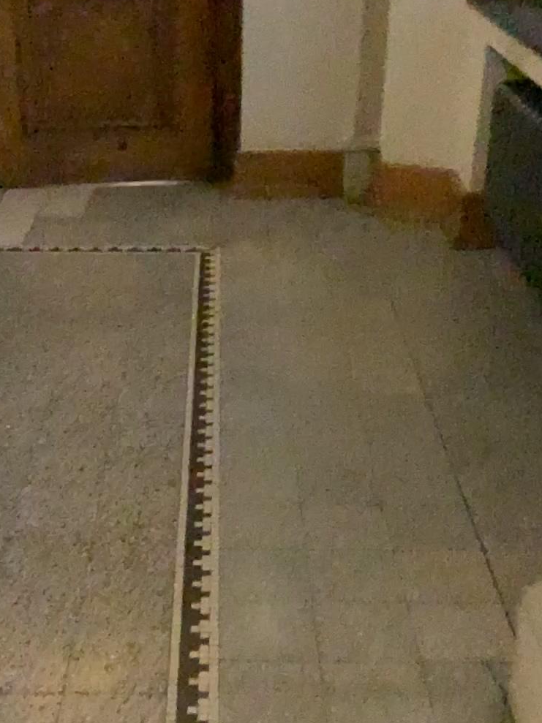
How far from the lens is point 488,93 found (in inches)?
159

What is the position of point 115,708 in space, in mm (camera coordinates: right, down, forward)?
(-293, 654, 2154)

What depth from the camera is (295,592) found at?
2.51 meters

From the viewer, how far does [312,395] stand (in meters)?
3.41

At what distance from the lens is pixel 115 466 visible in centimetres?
301

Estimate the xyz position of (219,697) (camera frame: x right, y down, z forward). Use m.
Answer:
(-0.10, 0.64, 2.20)

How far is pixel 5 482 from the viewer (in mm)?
2919

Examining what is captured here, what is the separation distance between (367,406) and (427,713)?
1298mm

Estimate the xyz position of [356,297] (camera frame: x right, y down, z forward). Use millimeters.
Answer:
(301, -228, 4153)

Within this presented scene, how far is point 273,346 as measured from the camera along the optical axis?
3.74m

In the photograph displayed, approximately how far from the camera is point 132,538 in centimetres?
270

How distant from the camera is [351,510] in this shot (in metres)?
2.83

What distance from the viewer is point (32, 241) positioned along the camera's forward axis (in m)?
4.69
